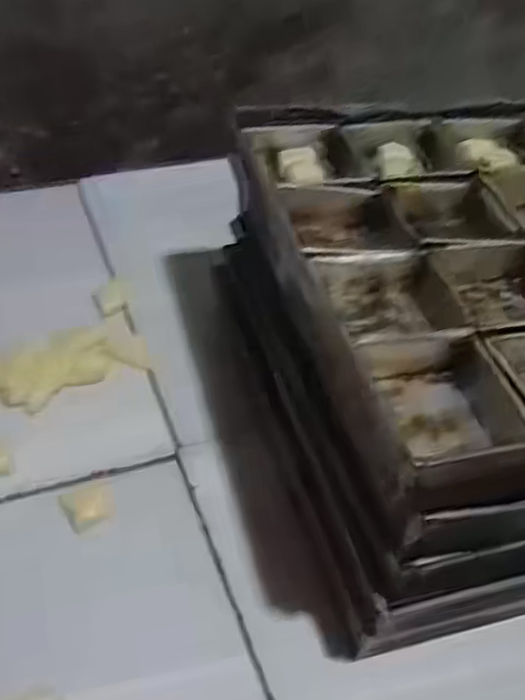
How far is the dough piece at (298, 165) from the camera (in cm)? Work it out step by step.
Endpoints: (278, 166), (322, 166)
Actual span: about 4.4 cm
Span in the image = 322 - 278 = 44 px
Focal length: about 710 px
Depth = focal length * actual span / span in the image = 710 * 4.4 / 44 = 71.0 cm
